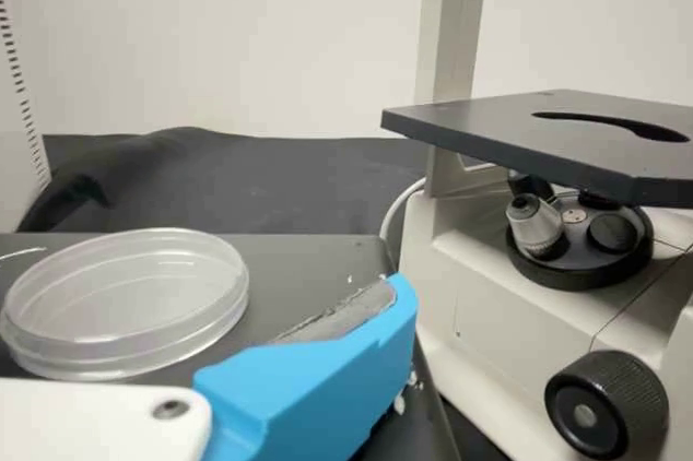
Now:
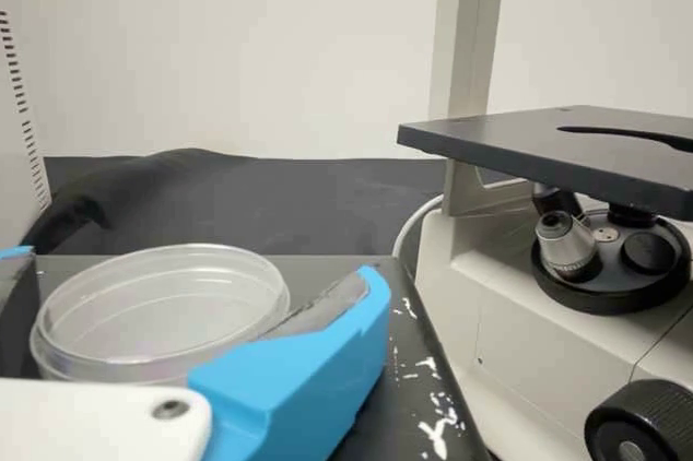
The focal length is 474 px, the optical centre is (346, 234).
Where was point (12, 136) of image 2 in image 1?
[10, 116]
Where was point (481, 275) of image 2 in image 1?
[461, 254]
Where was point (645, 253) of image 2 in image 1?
[609, 234]
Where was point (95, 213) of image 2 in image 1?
[94, 192]
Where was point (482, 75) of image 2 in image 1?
[466, 61]
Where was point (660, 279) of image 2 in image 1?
[623, 257]
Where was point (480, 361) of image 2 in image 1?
[458, 334]
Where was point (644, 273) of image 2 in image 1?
[607, 252]
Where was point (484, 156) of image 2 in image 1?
[460, 142]
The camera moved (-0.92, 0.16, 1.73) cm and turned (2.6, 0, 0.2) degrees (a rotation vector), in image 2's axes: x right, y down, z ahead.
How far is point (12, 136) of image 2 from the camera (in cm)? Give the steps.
Match in image 1: (10, 116)
Lens distortion: small
With the camera's turn undone = (10, 116) rotated by (-2.6, 0, -0.2) degrees = (13, 140)
Parallax in y = 140 - 136 = 4 px, too small to triangulate
Estimated depth: about 59.0 cm
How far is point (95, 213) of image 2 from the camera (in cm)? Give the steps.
Match in image 1: (94, 192)
Lens distortion: small
With the camera's turn undone = (94, 192) rotated by (-2.6, 0, -0.2) degrees = (95, 214)
Parallax in y = 214 - 213 = 1 px, too small to triangulate
Estimated depth: about 73.0 cm
